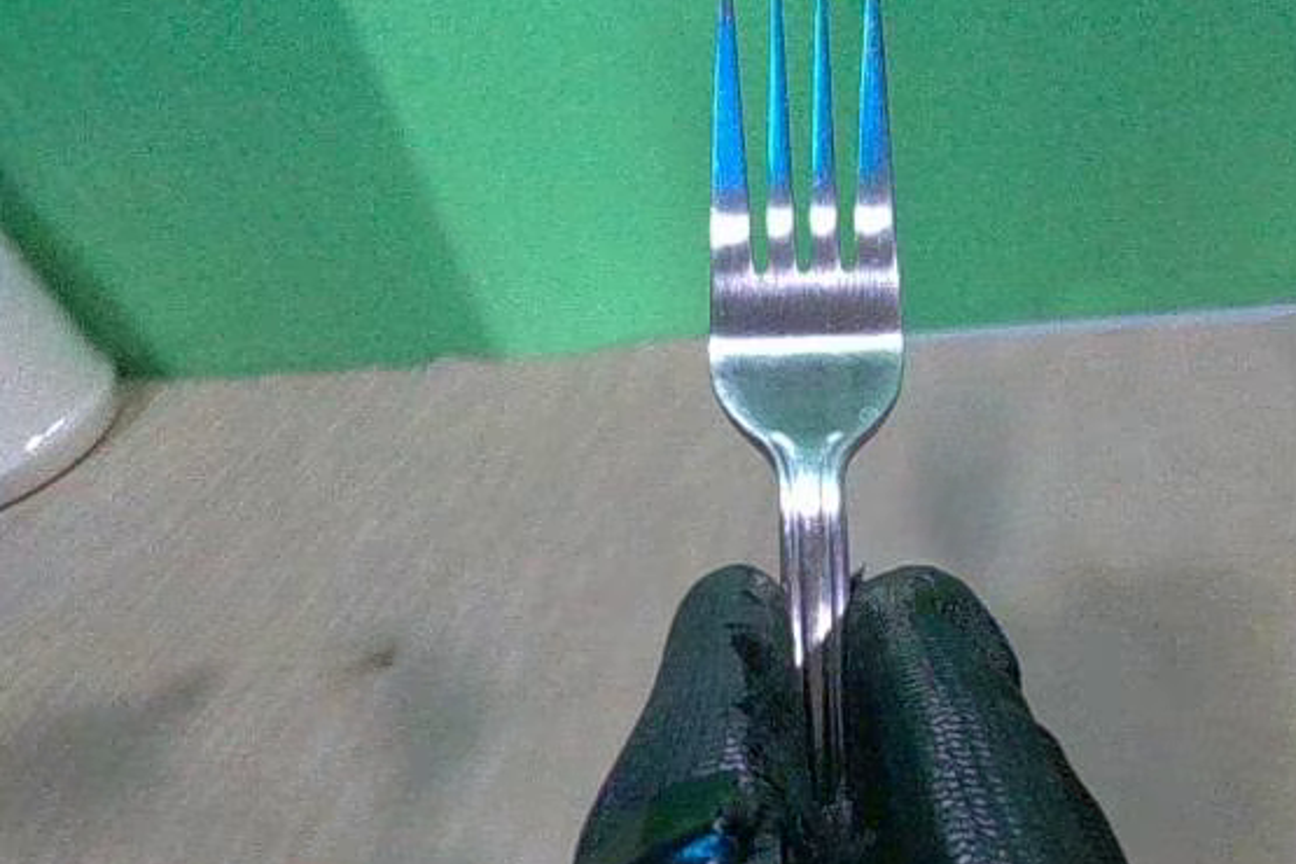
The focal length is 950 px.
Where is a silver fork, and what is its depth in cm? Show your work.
Position in the image: (806, 339)
Endpoints: (713, 380), (900, 380)
Apparent span = 900 - 713 = 187 px
Actual span: about 2.2 cm
Depth = focal length * actual span / apparent span = 950 * 2.2 / 187 = 11.2 cm
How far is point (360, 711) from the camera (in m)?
0.273
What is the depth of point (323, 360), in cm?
40.2
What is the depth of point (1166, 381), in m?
0.310
